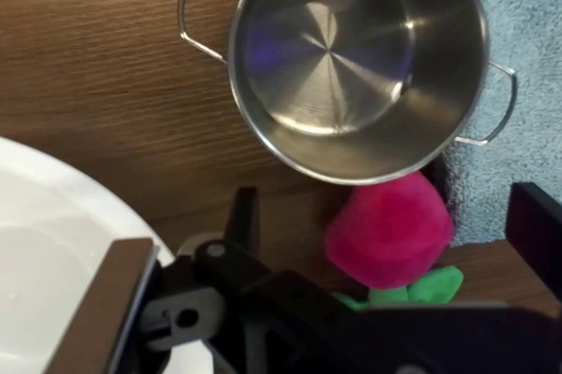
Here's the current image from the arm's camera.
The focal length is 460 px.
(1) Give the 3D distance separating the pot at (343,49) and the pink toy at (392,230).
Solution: about 9.1 cm
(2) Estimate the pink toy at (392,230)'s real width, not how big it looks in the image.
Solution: about 5.5 cm
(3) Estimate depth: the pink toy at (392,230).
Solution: about 21.5 cm
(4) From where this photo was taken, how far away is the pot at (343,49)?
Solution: about 22.8 cm
